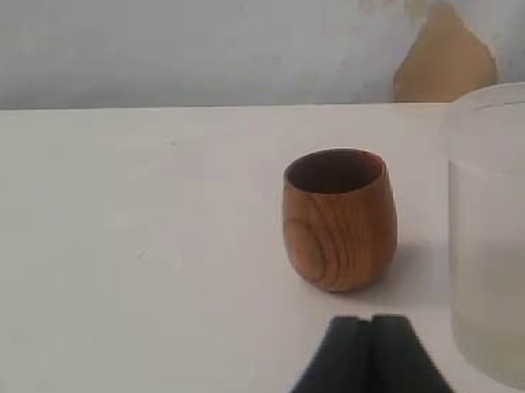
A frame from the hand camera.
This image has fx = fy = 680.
the brown wooden cup at x=340, y=217 real width (m) = 0.071
